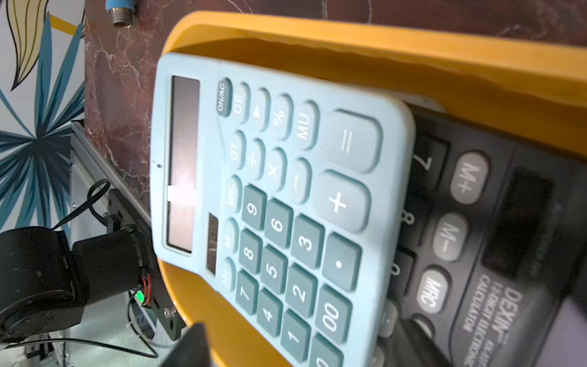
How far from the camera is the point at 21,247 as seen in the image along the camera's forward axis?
0.317 meters

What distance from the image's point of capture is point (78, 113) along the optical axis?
58.9 cm

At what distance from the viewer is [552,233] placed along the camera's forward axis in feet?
0.345

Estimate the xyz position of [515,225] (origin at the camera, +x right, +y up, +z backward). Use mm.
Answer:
(71, -12, -112)

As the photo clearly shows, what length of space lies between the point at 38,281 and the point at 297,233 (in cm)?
27.9

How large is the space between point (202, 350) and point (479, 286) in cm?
9.2

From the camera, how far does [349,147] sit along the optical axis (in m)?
0.121

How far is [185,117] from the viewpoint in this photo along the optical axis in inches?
7.41

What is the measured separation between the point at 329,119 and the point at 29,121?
0.608 meters

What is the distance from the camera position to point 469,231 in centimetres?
12.1

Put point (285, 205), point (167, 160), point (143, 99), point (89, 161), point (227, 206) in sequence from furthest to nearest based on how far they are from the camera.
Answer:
1. point (89, 161)
2. point (143, 99)
3. point (167, 160)
4. point (227, 206)
5. point (285, 205)

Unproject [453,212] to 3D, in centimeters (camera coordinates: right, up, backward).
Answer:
(5.7, -0.9, -12.3)

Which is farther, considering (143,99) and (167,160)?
(143,99)

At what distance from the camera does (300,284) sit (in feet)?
0.491

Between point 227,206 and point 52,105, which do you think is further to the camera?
point 52,105

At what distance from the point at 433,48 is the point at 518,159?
0.159 feet

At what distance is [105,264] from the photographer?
0.368m

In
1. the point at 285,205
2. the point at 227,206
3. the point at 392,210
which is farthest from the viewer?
the point at 227,206

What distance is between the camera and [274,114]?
145mm

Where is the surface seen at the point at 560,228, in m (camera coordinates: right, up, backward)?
(0.080, -0.012, -0.104)

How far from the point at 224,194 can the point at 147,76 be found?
24.1 centimetres

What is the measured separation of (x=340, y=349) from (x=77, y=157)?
1.955 feet

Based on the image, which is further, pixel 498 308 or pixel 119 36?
pixel 119 36
